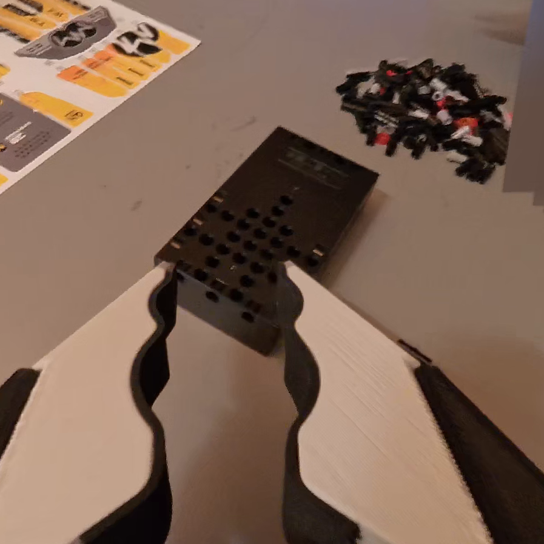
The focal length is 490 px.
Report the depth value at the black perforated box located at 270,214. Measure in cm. Depth: 21.5 centimeters.
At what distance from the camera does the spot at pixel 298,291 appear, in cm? Somewhere near 12.0 centimeters.
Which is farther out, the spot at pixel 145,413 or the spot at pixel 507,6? The spot at pixel 507,6 is further away.
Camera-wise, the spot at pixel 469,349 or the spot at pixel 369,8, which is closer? The spot at pixel 469,349 sits closer.
